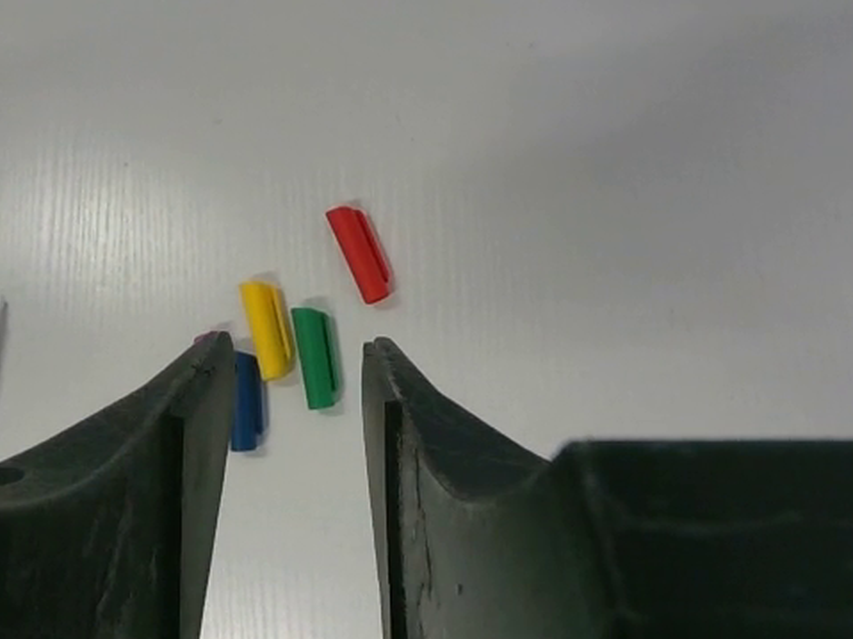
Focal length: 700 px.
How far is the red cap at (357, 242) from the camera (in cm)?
28.7
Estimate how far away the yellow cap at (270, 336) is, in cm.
28.1
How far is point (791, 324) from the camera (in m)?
0.25
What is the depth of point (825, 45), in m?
0.27
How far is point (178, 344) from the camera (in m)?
0.30
